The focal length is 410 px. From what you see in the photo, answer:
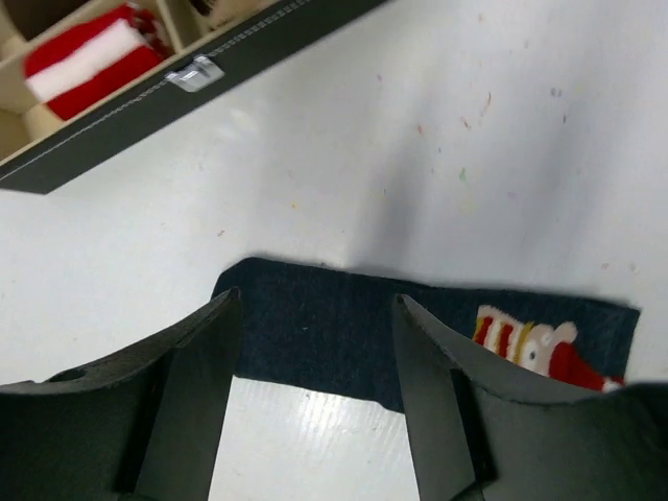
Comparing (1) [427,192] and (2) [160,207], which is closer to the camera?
(1) [427,192]

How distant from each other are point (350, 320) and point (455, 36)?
0.605 feet

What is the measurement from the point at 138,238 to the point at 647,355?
33.3cm

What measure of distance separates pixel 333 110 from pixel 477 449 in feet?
0.770

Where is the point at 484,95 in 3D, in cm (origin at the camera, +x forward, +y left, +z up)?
(24.1, -9.1, 9.4)

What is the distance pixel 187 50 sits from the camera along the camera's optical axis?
231 mm

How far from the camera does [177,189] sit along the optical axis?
290mm

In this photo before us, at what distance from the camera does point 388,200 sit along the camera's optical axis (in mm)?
255

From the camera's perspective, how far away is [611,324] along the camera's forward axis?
220 mm

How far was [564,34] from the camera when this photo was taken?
0.231 meters

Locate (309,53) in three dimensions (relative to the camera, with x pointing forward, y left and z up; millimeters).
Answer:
(265, 15, 130)

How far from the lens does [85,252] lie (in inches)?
12.18

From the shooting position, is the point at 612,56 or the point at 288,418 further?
the point at 288,418

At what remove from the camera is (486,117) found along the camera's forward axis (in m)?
0.241

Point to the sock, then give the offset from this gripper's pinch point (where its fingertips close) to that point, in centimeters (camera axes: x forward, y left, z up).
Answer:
(346, 330), offset (10.6, -1.4, -3.0)

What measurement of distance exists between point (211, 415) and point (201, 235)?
0.623ft

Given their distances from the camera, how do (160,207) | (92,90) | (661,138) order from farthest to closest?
(160,207)
(92,90)
(661,138)

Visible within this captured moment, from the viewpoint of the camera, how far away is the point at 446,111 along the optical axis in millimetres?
246
